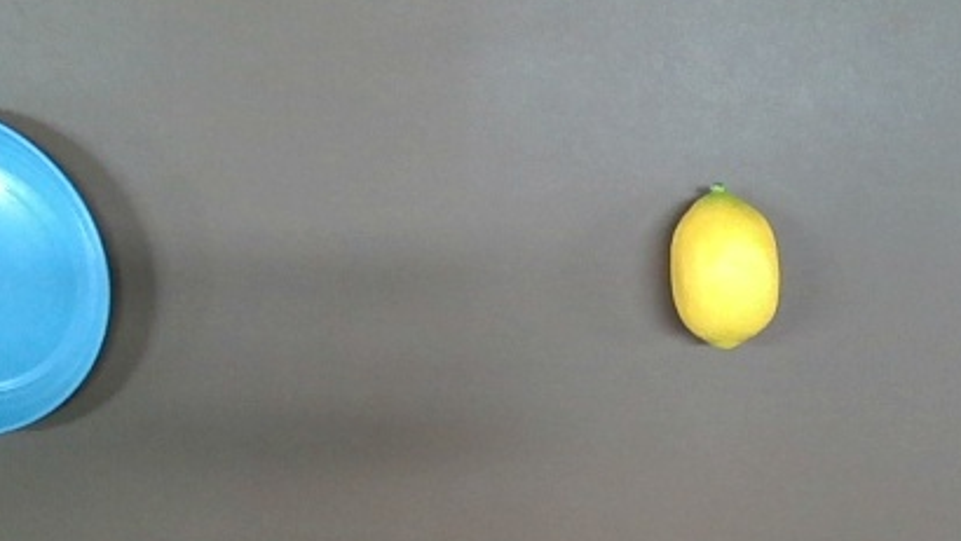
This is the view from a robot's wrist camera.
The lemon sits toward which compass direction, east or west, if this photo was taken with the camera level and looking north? East
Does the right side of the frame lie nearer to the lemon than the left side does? Yes
